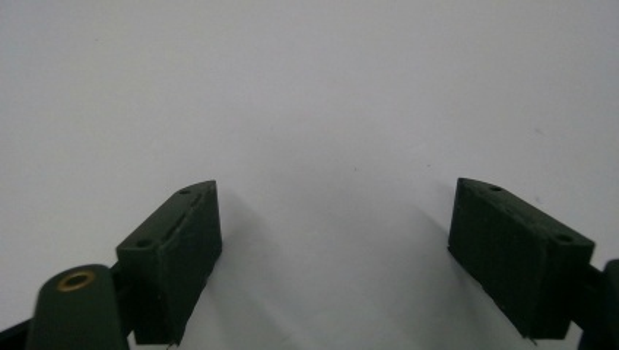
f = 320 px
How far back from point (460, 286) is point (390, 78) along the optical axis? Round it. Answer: Point (390, 78) is 4 cm farther back.
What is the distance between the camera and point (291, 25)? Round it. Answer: Around 18 cm.
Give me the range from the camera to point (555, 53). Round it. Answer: Somewhere near 17 cm.
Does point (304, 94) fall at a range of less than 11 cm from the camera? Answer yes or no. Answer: No
